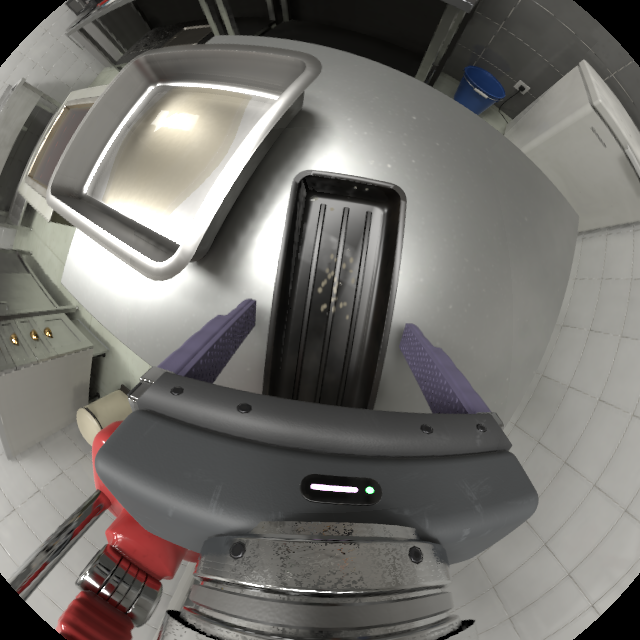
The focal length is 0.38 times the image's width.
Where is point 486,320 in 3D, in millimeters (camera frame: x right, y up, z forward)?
(184, -1, 229)

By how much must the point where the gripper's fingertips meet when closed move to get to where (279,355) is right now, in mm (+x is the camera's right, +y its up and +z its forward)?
(-46, -29, 18)

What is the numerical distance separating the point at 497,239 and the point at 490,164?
0.101 metres

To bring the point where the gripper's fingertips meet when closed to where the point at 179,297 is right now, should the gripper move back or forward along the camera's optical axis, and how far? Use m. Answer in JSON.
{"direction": "forward", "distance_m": 0.022}

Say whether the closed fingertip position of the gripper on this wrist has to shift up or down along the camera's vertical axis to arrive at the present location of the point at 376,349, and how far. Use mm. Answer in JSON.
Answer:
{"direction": "down", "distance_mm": 22}

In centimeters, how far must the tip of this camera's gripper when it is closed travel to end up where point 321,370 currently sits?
4.9

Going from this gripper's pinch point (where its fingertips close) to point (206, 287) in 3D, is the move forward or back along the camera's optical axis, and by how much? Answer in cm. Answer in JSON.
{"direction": "forward", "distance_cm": 2.0}

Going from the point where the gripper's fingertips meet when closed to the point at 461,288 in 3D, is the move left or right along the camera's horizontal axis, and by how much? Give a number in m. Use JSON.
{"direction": "right", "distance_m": 0.139}

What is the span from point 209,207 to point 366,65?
0.293 m

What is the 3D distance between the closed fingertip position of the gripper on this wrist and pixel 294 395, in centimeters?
8.1

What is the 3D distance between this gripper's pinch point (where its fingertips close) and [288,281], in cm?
5.3

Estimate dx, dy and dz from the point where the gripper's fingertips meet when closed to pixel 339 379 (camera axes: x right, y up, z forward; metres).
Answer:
(0.010, -0.054, 0.025)

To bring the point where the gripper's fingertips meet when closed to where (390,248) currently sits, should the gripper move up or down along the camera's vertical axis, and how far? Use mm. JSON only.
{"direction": "up", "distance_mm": 67}

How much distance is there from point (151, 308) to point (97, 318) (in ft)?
0.356

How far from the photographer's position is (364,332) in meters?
0.228

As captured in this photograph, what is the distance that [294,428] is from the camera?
0.065 meters

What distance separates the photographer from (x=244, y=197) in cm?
21.9

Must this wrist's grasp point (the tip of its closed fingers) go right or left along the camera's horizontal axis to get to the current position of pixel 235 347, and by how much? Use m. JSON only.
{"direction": "left", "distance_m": 0.067}

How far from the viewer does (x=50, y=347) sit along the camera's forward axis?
0.686 meters

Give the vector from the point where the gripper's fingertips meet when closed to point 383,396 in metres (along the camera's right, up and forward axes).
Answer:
(0.056, -0.075, 0.030)
